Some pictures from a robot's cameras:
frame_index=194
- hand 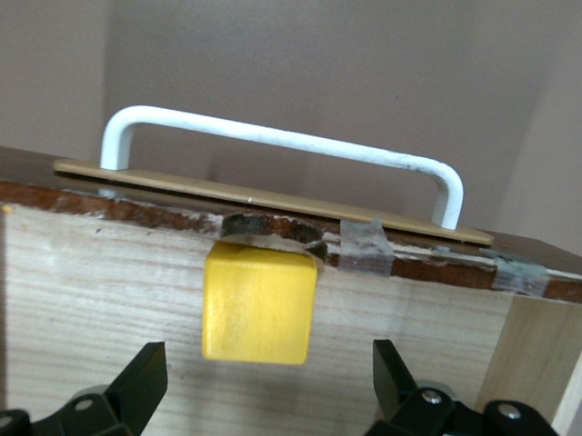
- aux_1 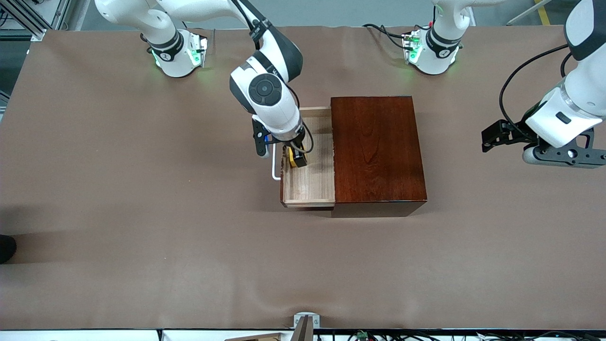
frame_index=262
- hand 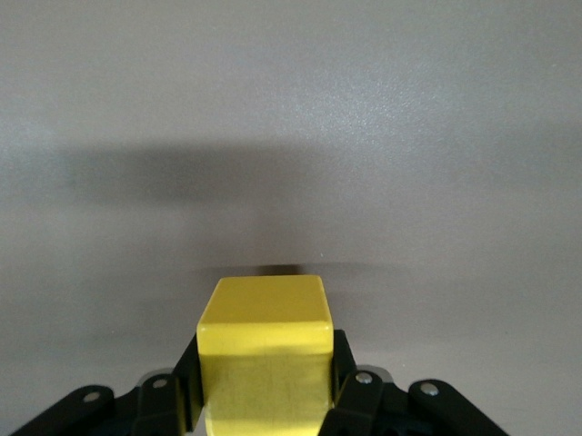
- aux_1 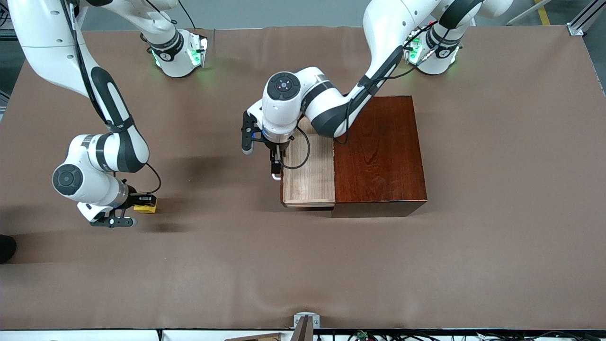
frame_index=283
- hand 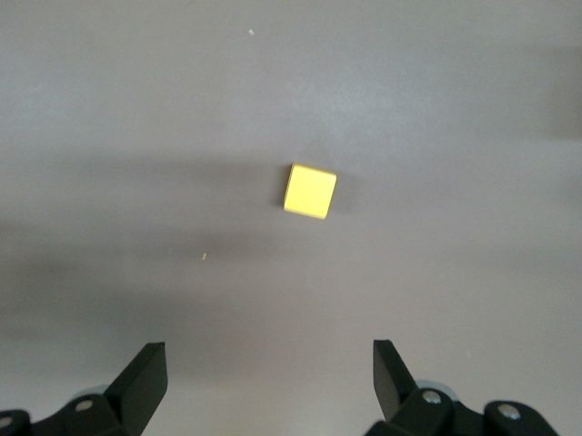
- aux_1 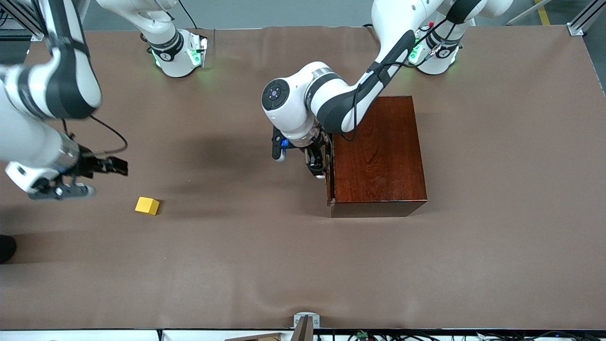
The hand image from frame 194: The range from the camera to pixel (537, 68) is 11.0in.
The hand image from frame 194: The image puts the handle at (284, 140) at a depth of 5.9in.
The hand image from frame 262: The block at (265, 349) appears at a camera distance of 5.0in.
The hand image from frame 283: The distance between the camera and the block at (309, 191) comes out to 15.4in.
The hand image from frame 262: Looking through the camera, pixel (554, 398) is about 8.1in away.
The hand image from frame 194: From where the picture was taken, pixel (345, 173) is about 11.8in away.
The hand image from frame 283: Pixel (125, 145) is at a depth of 16.3in.
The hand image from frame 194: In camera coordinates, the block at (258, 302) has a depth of 5.9in.
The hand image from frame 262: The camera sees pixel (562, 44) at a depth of 6.4in.
